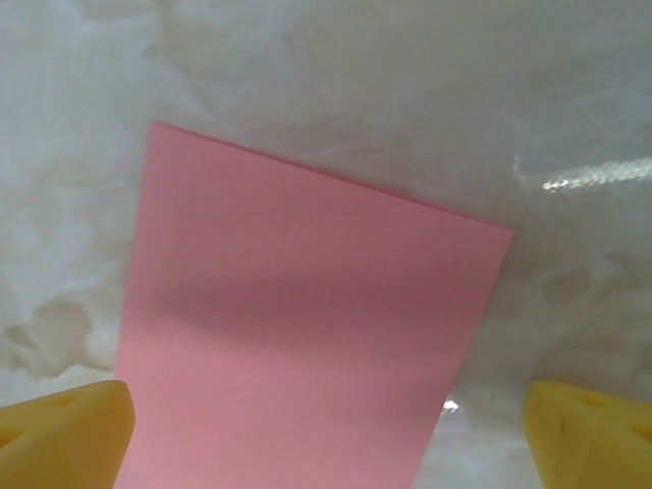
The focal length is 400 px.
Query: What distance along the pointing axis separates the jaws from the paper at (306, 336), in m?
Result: about 0.017 m
